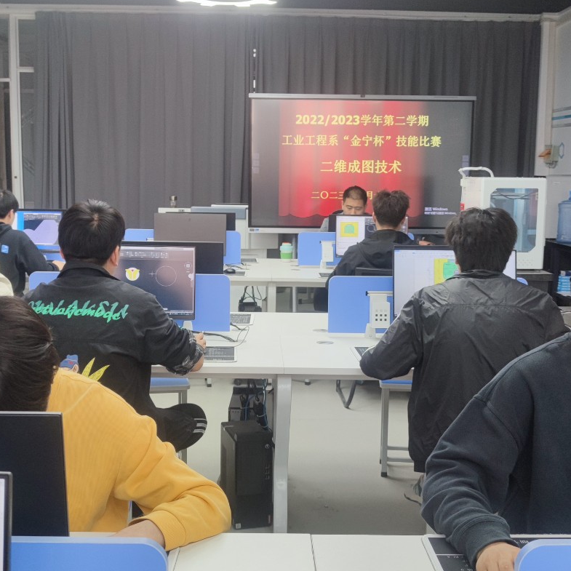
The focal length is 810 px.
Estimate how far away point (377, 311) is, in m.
3.256
